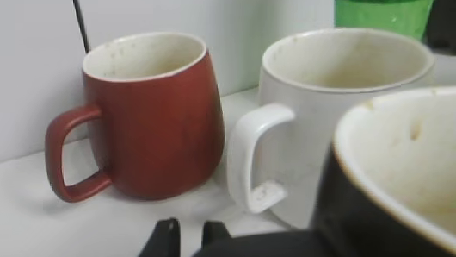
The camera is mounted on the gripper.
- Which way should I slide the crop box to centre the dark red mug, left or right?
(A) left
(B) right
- (A)
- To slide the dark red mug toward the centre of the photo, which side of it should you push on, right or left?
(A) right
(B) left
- (B)
